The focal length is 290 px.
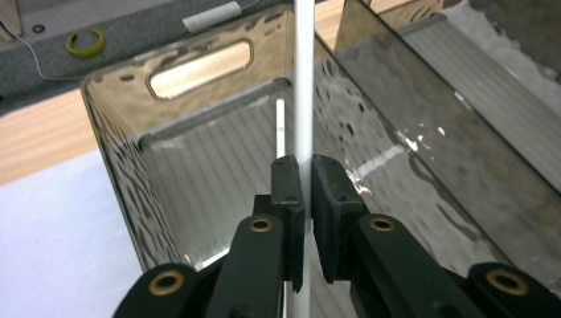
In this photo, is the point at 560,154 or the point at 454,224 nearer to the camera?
the point at 454,224

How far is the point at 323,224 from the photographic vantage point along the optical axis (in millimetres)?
80

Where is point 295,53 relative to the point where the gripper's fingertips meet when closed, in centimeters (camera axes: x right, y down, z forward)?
(-0.5, -4.1, -2.3)

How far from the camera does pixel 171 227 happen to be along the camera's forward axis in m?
0.213

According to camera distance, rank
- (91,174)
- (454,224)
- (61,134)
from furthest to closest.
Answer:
(61,134) → (91,174) → (454,224)

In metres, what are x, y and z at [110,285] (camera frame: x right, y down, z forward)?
(-0.116, 0.086, 0.195)

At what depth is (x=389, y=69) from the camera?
223 millimetres

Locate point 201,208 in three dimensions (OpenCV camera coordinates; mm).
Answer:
(-60, 38, 220)

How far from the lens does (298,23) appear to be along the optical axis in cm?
9.0

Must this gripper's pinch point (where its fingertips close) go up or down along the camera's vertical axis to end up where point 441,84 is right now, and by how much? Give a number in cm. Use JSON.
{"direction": "up", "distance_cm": 5.6}

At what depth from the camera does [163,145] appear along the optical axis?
244 millimetres

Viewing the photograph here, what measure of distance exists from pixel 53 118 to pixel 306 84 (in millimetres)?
300

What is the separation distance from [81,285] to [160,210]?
0.070 meters

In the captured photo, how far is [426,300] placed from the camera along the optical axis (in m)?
0.046

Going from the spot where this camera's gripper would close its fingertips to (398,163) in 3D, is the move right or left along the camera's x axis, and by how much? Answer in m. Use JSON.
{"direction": "right", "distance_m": 0.064}

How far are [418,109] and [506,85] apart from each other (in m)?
0.142

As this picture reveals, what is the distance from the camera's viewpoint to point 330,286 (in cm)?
19.7

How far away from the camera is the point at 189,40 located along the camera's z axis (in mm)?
201

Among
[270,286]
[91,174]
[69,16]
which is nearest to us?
[270,286]

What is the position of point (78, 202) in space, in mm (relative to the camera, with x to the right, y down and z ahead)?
(-157, 33, 221)

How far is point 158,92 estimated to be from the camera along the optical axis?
0.721 feet

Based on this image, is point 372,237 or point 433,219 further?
point 433,219

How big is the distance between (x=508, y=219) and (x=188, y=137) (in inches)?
9.54

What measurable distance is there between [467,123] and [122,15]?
1540 mm

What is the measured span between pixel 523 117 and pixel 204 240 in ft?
0.992

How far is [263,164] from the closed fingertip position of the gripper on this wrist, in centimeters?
12.6

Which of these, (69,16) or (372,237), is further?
(69,16)
